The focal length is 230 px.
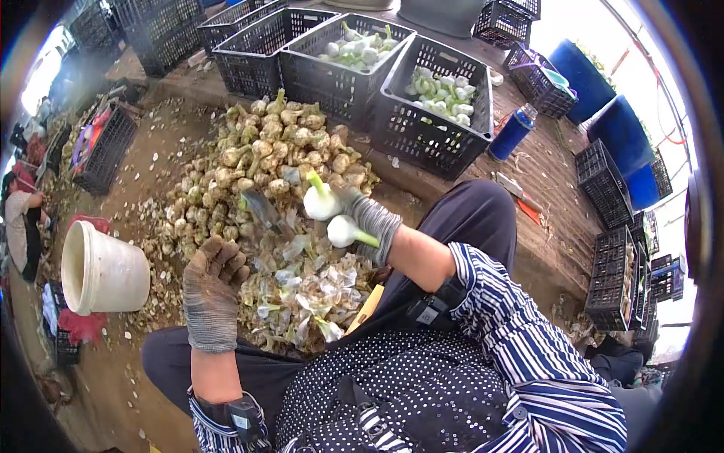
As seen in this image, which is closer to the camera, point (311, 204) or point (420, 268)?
point (420, 268)

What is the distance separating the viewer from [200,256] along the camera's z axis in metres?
0.239

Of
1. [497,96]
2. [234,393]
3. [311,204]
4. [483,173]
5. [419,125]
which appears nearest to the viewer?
[234,393]

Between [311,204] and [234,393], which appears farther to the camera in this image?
[311,204]

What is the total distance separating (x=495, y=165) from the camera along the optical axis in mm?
720

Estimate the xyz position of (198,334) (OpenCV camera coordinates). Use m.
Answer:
(-0.180, 0.129, 0.211)

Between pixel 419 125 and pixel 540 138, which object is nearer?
pixel 419 125

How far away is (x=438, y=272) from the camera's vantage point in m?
0.285

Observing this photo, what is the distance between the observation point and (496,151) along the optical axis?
70.0 cm

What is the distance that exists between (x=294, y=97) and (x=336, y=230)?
603mm

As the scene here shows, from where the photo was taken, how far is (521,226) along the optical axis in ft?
2.142

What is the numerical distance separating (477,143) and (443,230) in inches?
12.90

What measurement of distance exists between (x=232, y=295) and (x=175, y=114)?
1.109 m

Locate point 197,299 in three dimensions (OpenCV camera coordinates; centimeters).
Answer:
(-17.9, 8.6, 22.1)

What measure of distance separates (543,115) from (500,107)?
0.342m

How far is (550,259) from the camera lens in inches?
25.53

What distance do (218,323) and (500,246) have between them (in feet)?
1.341

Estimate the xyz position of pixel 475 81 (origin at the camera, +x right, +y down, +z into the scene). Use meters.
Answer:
(0.458, -0.526, 0.631)

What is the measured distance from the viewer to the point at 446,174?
0.659 meters

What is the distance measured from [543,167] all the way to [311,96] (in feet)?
3.375

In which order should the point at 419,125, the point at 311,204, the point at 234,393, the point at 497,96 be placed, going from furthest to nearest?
the point at 497,96
the point at 419,125
the point at 311,204
the point at 234,393

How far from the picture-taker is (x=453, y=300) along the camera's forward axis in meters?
0.275

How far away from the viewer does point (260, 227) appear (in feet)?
2.091
